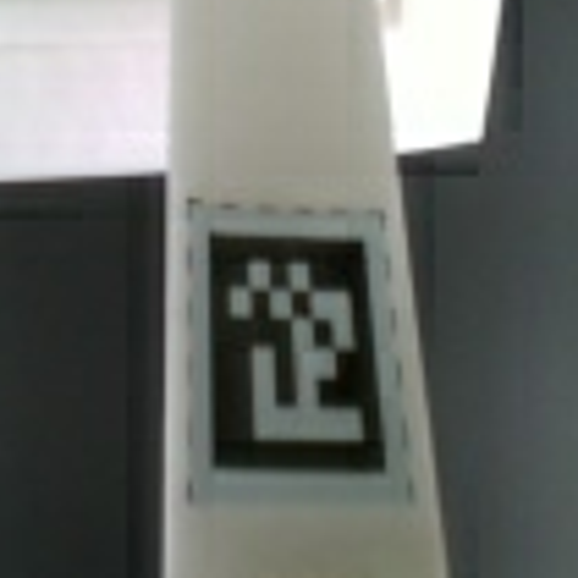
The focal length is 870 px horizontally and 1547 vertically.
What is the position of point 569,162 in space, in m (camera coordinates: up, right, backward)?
(0.019, 0.077, -0.241)

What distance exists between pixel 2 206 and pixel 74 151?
0.052 metres

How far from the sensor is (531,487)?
0.300m

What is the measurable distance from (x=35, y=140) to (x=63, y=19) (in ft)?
0.068

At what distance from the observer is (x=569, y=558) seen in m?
0.319

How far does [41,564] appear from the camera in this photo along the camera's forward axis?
307 mm

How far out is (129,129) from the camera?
0.194 m

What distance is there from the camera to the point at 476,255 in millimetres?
254

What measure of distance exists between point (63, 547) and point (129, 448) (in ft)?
0.136

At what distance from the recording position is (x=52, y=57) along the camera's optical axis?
7.29 inches

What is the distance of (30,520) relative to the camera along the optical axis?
296 mm

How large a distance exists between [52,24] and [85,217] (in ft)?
0.208

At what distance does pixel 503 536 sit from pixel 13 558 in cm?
17.5

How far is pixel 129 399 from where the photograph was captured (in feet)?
0.894

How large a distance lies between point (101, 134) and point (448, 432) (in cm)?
13.9

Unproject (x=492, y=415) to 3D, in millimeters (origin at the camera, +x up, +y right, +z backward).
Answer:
(-23, 66, -283)

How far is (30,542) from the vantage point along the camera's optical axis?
30.1cm

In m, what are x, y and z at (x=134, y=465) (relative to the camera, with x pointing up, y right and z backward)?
(-0.033, -0.051, -0.286)
